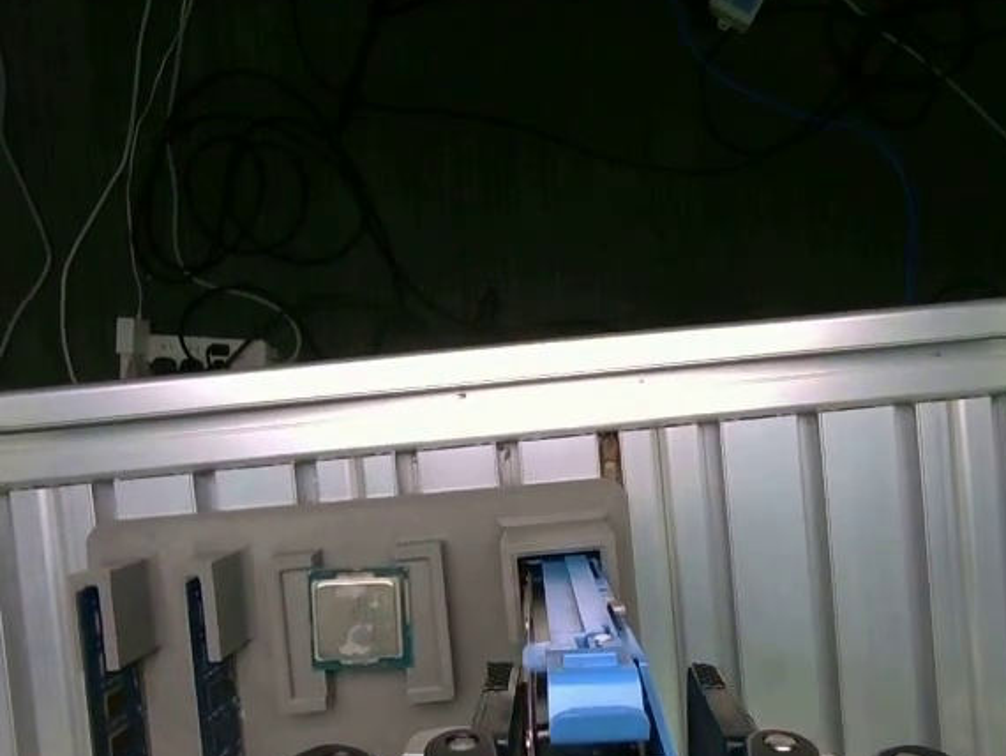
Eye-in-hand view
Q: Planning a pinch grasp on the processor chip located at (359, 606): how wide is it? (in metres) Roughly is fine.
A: That'd be about 0.03 m.
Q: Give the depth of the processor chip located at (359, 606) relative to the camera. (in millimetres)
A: I'd say 254 mm.
